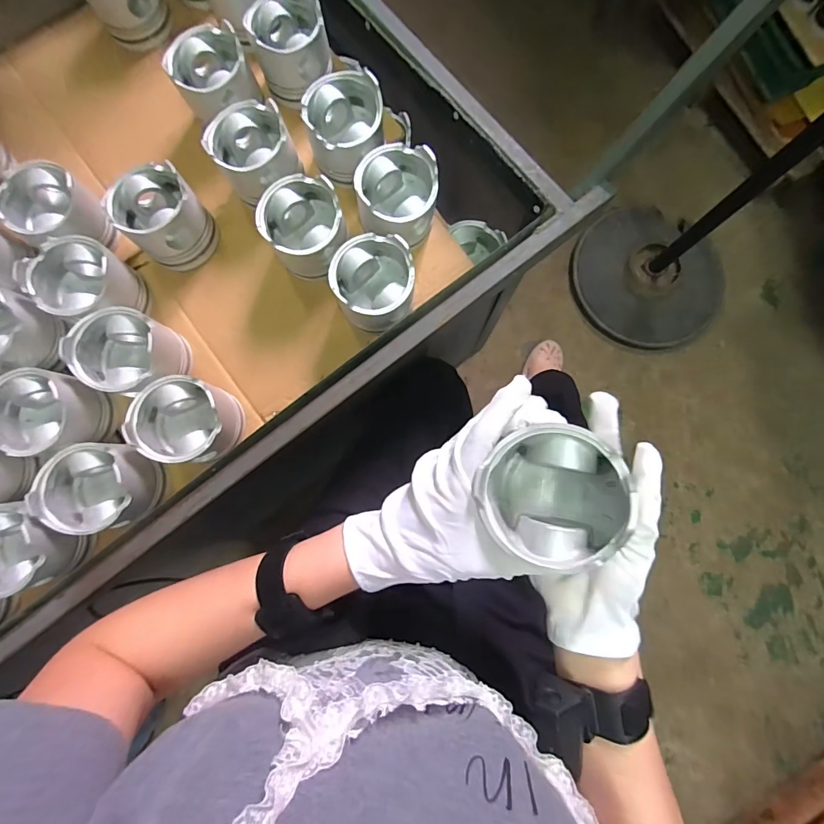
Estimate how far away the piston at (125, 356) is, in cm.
46.9
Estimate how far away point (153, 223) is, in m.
0.45
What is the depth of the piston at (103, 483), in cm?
43.7
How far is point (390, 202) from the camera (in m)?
0.45
